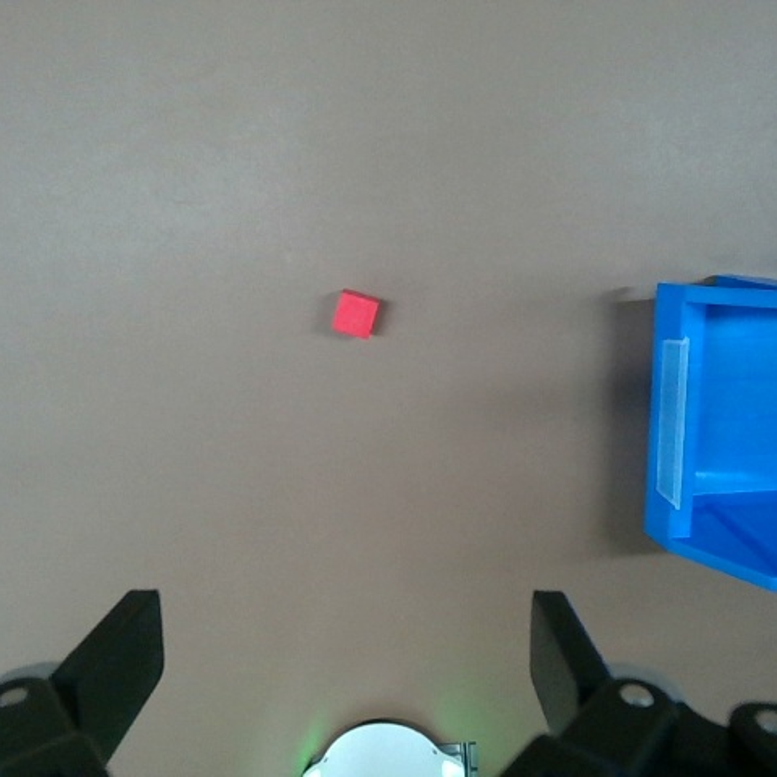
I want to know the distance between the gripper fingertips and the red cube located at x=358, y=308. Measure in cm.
43.1 centimetres.
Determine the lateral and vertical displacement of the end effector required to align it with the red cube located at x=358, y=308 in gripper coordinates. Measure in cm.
Left: 1.6 centimetres and up: 10.5 centimetres.
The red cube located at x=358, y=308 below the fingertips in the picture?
No.
